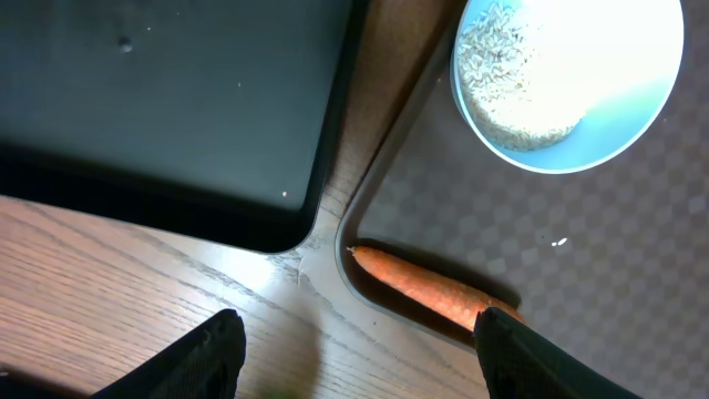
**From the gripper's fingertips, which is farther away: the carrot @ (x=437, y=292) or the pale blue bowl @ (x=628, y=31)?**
The pale blue bowl

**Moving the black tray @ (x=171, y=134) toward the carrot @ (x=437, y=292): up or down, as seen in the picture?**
Down

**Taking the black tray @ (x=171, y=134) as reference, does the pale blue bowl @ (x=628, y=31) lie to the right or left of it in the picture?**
Right

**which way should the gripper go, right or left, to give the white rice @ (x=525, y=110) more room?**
Left

